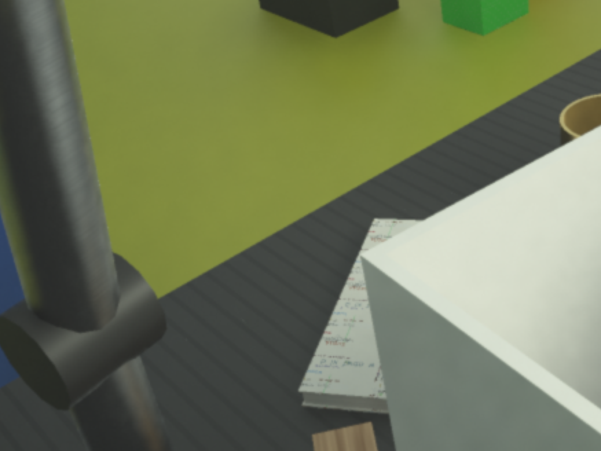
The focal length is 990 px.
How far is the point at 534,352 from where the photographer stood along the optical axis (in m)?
0.582

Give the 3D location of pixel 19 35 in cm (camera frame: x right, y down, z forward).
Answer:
(-10.9, -7.4, 40.1)

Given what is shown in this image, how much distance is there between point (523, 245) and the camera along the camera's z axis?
0.536m

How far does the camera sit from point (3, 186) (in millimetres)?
457

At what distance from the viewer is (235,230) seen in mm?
2335

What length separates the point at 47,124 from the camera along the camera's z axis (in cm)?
43.3

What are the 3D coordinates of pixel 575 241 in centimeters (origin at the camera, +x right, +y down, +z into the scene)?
(15.8, 0.9, 56.0)

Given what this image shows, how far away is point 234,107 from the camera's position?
9.366 ft

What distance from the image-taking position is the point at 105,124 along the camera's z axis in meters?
2.908

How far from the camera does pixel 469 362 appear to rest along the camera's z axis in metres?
0.433

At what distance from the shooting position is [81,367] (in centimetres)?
52.1
